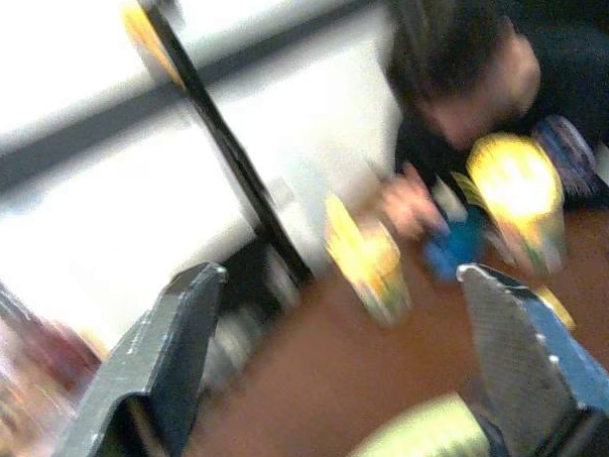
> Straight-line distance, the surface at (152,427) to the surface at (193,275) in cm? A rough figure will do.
About 3 cm.
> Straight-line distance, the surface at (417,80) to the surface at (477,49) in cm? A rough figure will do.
About 7 cm.
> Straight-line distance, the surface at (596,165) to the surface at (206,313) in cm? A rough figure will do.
About 73 cm.
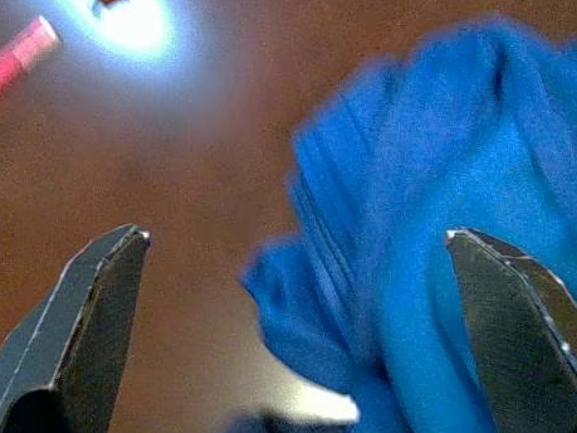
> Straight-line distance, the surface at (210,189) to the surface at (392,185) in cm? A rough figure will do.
About 12 cm.
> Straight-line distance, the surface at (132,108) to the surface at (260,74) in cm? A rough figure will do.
About 9 cm.
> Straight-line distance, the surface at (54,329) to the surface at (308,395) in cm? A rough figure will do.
About 16 cm.
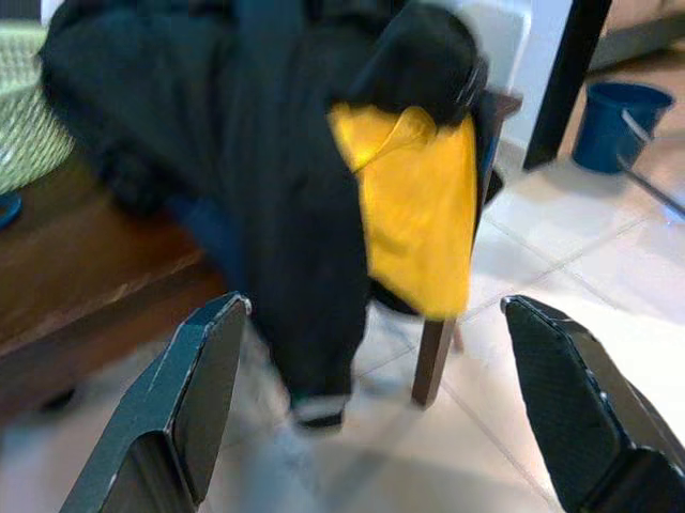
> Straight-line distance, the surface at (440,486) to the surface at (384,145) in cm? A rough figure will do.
About 75 cm.
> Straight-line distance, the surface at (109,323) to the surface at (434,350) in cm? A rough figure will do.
About 62 cm.
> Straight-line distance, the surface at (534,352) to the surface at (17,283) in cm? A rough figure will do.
About 36 cm.
